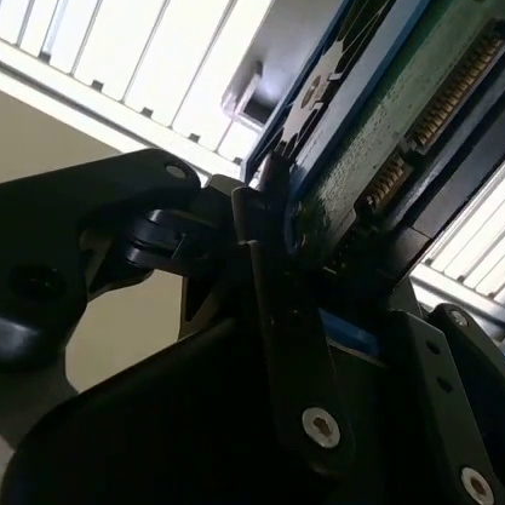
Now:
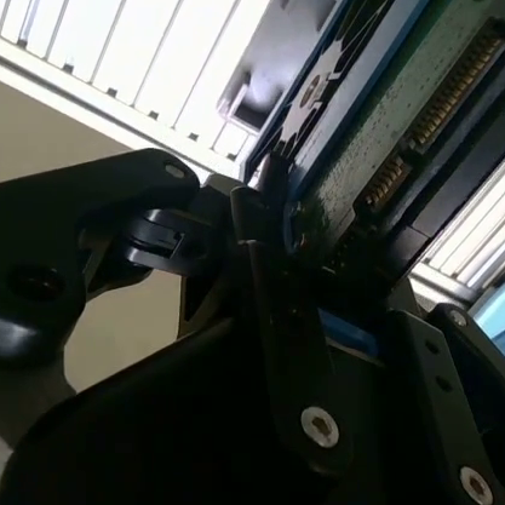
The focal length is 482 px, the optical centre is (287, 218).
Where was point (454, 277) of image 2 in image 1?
[491, 298]
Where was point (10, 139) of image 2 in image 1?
[0, 141]
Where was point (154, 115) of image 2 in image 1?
[147, 112]
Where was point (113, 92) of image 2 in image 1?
[98, 85]
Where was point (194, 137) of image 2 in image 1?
[195, 138]
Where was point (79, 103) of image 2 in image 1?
[59, 99]
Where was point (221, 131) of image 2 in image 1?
[226, 130]
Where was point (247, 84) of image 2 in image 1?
[259, 74]
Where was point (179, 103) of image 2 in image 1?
[176, 100]
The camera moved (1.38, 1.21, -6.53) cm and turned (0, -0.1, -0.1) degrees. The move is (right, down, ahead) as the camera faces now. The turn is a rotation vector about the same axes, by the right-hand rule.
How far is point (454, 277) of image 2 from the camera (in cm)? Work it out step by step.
In image 1: (491, 298)
Lens distortion: small
With the camera's turn undone = (491, 298) rotated by (0, 0.1, 0.1) degrees = (492, 298)
Disparity in x = 492 - 454 = 38 px
Pixels from centre = 492 - 287 = 205 px
Depth = (focal length · move right - pixels from centre · move ahead) / disparity = (482 · 1.38 - 205 · (-6.53)) / 38 = (665.16 - (-1338.65)) / 38 = 2003.81 / 38 = 52.7 cm
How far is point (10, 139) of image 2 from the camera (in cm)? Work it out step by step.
In image 1: (0, 141)
Lens distortion: small
With the camera's turn undone = (0, 141) rotated by (0, 0.1, 0.1) degrees = (1, 141)
Disparity in x = 1 - 10 = -9 px, too small to triangulate
Depth by eye ≈ 129.7 cm
